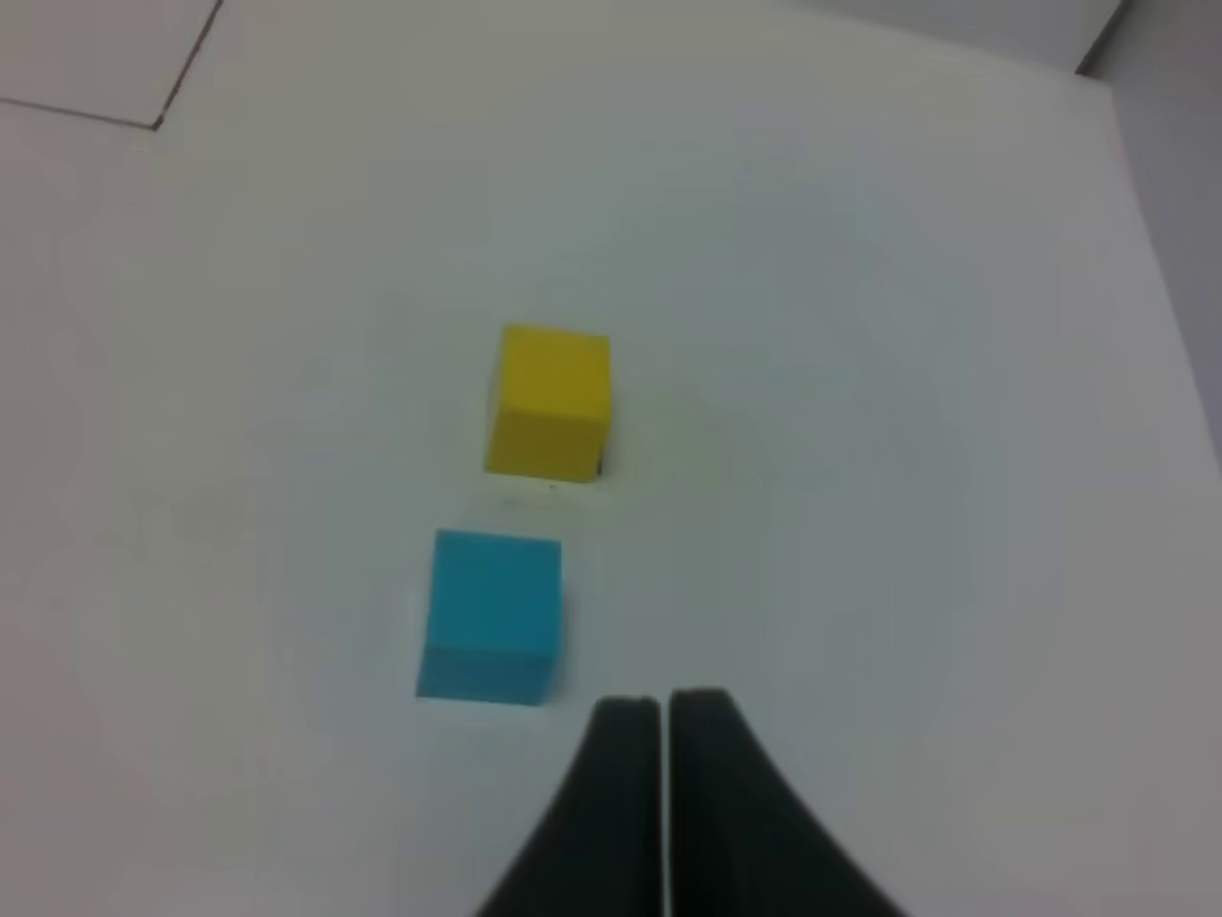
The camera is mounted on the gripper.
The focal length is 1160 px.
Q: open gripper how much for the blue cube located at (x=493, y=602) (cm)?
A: 3.9 centimeters
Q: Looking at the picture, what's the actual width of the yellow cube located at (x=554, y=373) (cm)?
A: 4.1 centimeters
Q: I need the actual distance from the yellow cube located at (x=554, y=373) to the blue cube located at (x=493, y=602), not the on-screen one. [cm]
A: 9.5 centimeters
